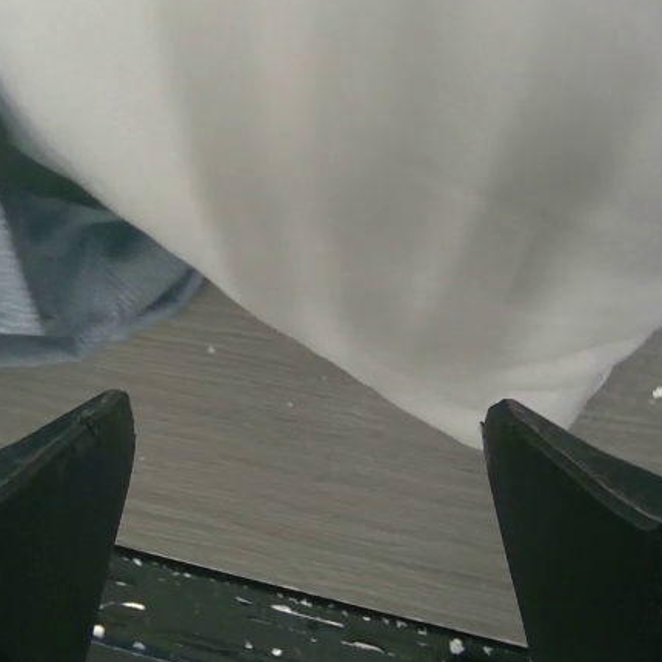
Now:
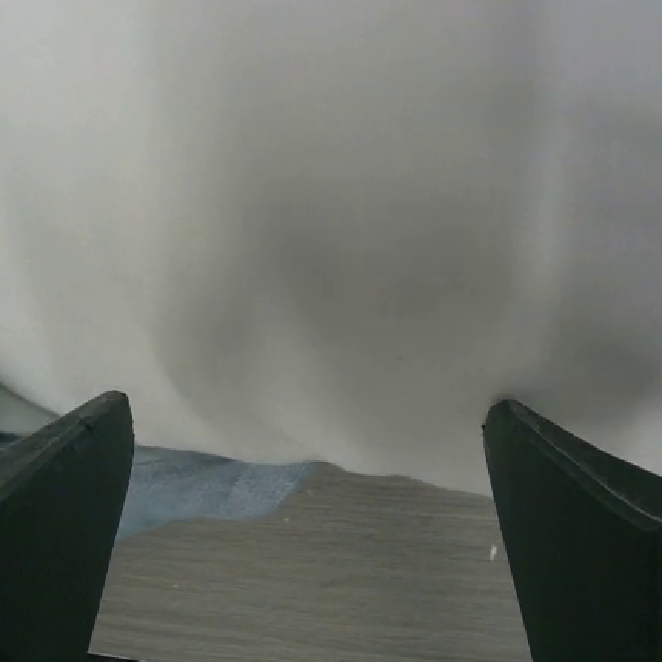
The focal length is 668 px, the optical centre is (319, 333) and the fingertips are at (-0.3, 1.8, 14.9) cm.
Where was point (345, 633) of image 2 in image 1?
[323, 531]
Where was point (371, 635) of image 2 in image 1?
[350, 535]
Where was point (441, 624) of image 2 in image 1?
[429, 533]
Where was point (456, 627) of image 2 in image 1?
[444, 537]
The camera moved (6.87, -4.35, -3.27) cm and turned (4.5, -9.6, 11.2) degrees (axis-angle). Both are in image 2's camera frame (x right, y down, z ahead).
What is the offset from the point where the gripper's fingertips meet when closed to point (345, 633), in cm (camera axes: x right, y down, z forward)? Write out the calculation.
Match in image 1: (323, 531)
Lens distortion: small
Without the rotation = (323, 531) rotated by (-4.5, 9.6, -11.2) degrees = (483, 578)
Disparity in x = 483 - 345 = 138 px
Pixels from centre = 483 - 319 = 164 px
Depth = (focal length * move right - pixels from centre * move ahead) / disparity = (668 * 6.87 - 164 * (-3.27)) / 138 = (4589.16 - (-536.28)) / 138 = 5125.44 / 138 = 37.1 cm
Right of the camera = (x - centre x) * depth / focal length = (345 - 319) * 37.1 / 668 = 1.4 cm
Down from the camera = (y - centre y) * depth / focal length = (633 - 333) * 37.1 / 668 = 16.7 cm
From the fingertips = (right, down, depth) - fingertips = (1.4, 16.7, 37.1) - (-0.3, 1.8, 14.9) = (1.7, 14.9, 22.2) cm
Would the fingertips close on that exact spot? no
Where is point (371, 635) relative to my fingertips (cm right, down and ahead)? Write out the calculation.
Match in image 1: (350, 535)
Lens distortion: small
Without the rotation = (350, 535) rotated by (-4.5, 9.6, -11.2) degrees = (513, 578)
Disparity in x = 513 - 371 = 142 px
Pixels from centre = 513 - 319 = 194 px
Depth = (focal length * move right - pixels from centre * move ahead) / disparity = (668 * 6.87 - 194 * (-3.27)) / 142 = (4589.16 - (-634.38)) / 142 = 5223.54 / 142 = 36.8 cm
Right of the camera = (x - centre x) * depth / focal length = (371 - 319) * 36.8 / 668 = 2.9 cm
Down from the camera = (y - centre y) * depth / focal length = (635 - 333) * 36.8 / 668 = 16.6 cm
From the fingertips = (right, down, depth) - fingertips = (2.9, 16.6, 36.8) - (-0.3, 1.8, 14.9) = (3.2, 14.8, 21.9) cm
Would the fingertips close on that exact spot? no
